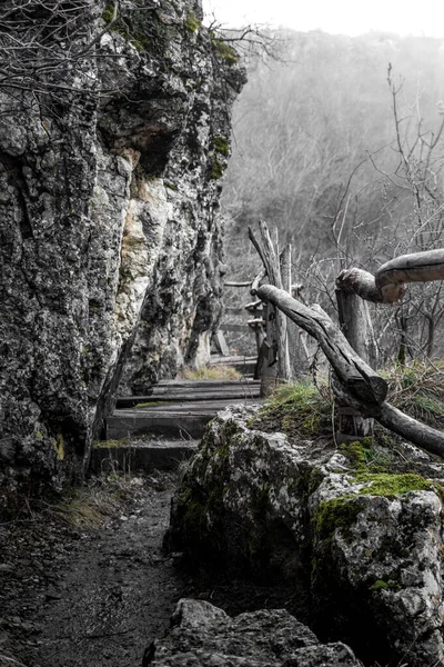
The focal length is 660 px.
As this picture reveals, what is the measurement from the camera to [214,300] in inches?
474

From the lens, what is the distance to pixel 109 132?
19.6ft

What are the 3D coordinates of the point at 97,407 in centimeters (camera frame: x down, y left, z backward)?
(67, 113, -601)

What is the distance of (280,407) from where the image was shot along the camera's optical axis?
4207 mm

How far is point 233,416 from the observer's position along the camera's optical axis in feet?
13.8

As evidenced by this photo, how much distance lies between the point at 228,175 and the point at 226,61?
15849 millimetres

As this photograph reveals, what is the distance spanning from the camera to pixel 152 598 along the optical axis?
374 centimetres

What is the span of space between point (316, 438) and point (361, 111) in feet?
109

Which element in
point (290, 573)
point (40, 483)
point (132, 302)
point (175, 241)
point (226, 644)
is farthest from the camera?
point (175, 241)

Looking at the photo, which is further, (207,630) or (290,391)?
(290,391)

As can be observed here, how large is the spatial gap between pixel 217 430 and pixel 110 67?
3.27 m

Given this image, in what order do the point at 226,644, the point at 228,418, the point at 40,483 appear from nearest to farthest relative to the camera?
the point at 226,644 < the point at 228,418 < the point at 40,483

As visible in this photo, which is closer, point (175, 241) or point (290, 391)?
point (290, 391)

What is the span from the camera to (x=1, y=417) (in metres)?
4.68

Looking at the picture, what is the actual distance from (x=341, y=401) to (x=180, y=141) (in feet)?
21.0

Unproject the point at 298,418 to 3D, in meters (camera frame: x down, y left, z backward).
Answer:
(0.50, -0.45, -3.93)

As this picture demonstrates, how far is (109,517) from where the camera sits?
17.1ft

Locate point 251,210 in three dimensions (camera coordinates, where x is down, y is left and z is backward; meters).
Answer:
(-4.97, -1.19, -26.83)

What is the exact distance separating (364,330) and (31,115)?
9.17 ft

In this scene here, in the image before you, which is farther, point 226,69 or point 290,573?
point 226,69

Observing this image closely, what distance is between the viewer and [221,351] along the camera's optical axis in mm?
15664

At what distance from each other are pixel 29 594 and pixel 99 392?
2256mm

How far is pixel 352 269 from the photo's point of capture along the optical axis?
11.4 ft
